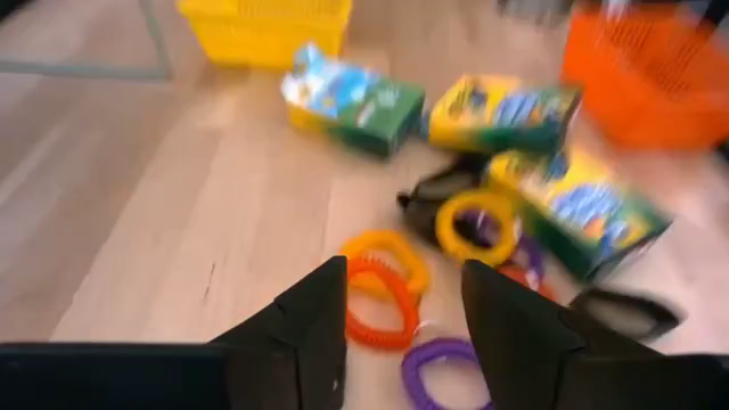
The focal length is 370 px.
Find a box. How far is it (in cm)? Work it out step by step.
Location: (594, 221)
Edges: (520, 153), (633, 257)
Span in the image = √((633 − 520)² + (257 − 153)²) = 154 px
True span ≈ 12.5 cm
Distance = focal length × true span ÷ span in the image = 370 × 12.5 ÷ 154 = 30.0 cm
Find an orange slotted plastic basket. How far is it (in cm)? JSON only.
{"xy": [646, 58], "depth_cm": 51.2}
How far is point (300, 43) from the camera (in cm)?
45.1
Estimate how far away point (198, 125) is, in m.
0.393
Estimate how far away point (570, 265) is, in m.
0.290
